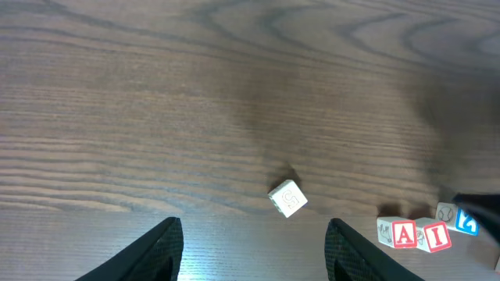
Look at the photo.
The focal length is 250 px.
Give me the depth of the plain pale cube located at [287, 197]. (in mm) 281 millimeters
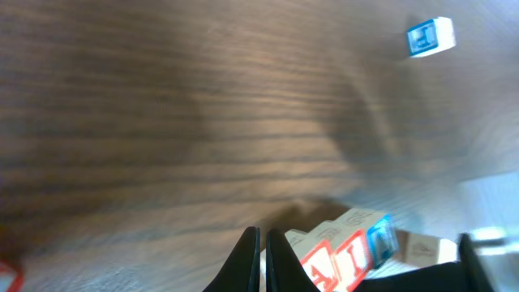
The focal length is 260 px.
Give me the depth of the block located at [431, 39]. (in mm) 263 millimeters
